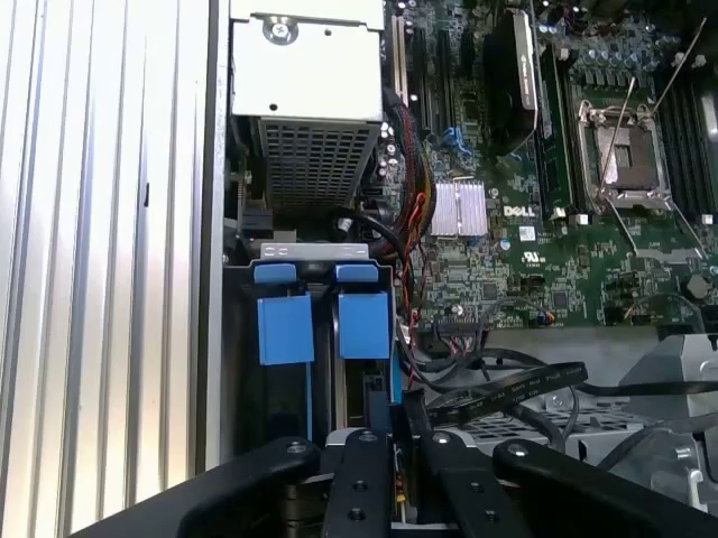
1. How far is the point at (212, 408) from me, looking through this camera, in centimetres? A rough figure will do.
16
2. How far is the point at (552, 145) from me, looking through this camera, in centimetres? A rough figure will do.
34
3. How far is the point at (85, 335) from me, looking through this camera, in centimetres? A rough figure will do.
30
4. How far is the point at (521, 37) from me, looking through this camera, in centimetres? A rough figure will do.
30
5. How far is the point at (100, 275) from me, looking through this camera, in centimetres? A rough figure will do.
31
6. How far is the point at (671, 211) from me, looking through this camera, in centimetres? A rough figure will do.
37
